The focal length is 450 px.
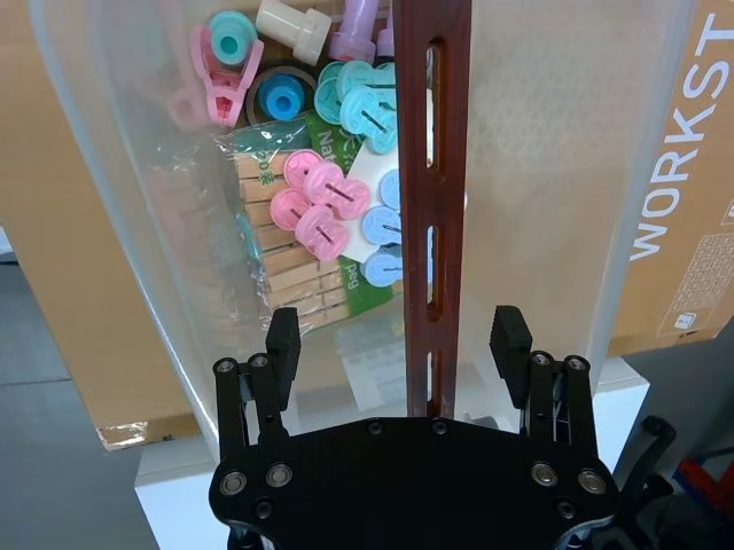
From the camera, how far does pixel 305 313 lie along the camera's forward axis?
12.47 inches

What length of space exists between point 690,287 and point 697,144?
16.0 centimetres

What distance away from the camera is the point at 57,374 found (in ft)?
3.013

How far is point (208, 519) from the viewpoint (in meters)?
0.409

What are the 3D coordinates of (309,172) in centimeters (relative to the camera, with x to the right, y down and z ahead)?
(-3.0, -5.6, 24.3)

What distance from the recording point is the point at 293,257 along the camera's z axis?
28.7 centimetres

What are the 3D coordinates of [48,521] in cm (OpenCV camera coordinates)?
(-79.9, 62.3, 112.8)

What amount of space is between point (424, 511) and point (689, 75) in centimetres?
38.1

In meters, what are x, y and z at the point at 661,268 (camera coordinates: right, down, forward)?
(0.286, -0.007, 0.431)

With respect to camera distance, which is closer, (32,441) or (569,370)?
(569,370)

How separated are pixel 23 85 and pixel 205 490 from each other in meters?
0.331

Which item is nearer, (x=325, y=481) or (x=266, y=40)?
(x=325, y=481)

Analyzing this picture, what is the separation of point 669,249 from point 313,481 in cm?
43.7

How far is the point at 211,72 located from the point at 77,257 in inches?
6.39

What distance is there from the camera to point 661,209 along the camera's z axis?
39.2cm

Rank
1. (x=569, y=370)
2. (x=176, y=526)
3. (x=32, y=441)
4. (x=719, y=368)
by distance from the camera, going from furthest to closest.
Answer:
1. (x=719, y=368)
2. (x=32, y=441)
3. (x=176, y=526)
4. (x=569, y=370)

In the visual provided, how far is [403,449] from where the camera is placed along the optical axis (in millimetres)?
116

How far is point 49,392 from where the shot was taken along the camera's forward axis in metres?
0.937

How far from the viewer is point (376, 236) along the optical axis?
0.288 m

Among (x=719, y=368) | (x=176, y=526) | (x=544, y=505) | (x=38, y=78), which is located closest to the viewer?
(x=544, y=505)

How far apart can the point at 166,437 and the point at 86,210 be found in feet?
0.709

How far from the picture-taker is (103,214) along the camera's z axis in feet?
0.963
